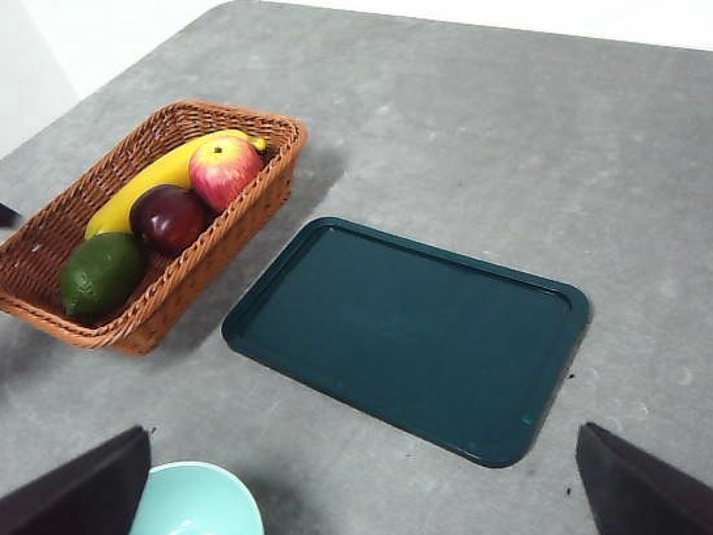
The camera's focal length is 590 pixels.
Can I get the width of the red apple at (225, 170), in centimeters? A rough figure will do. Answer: Something like 7 centimeters.
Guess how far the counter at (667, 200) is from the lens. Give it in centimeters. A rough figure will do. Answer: 51 centimeters.
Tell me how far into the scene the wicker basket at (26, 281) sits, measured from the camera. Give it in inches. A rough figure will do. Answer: About 22 inches.
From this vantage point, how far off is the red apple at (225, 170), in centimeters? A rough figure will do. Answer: Looks like 54 centimeters.
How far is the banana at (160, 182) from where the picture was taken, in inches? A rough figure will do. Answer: Its depth is about 23 inches.
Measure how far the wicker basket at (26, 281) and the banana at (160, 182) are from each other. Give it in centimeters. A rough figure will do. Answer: Around 15 centimeters, point to point.
